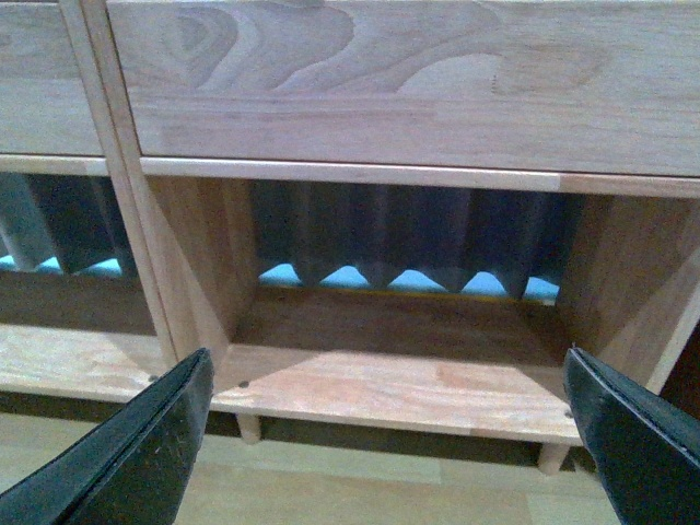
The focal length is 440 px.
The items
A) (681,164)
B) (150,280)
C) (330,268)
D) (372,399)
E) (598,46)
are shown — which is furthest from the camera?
(330,268)

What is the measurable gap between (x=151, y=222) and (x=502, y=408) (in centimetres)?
50.1

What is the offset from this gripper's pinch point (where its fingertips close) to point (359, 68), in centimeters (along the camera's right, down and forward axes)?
(-0.1, -17.9, 24.1)

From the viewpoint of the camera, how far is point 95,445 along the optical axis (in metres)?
0.069

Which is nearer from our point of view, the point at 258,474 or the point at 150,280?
the point at 150,280

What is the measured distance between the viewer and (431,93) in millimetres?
346

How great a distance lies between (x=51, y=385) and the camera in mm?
623

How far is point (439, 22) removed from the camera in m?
0.319

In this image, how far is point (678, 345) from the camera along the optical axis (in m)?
0.455

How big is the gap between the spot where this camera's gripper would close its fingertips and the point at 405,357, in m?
0.600

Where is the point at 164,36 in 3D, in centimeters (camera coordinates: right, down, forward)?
(-14.9, -18.5, 34.6)

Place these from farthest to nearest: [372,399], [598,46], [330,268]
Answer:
[330,268], [372,399], [598,46]

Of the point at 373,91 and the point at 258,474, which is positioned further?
the point at 258,474

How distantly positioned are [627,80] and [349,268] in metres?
0.602

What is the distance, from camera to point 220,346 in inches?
25.78

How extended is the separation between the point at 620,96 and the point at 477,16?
128 millimetres

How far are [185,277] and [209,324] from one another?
10.2 centimetres

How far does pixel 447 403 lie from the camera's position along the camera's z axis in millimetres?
603

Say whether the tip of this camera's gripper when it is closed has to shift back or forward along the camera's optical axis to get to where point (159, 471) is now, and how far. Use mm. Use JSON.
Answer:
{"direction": "back", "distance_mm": 22}

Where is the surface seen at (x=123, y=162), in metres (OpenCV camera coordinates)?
(-0.212, -0.098, 0.405)

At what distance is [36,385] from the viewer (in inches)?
24.57

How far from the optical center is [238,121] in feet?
1.228

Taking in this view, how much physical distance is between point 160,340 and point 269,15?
0.386m

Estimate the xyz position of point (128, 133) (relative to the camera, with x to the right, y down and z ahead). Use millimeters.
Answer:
(-200, -120, 390)

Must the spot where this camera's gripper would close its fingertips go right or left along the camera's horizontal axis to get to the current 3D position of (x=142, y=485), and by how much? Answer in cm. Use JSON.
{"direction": "left", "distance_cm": 4.3}

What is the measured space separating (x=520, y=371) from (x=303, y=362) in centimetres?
33.0

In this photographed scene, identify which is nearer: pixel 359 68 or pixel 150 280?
pixel 359 68
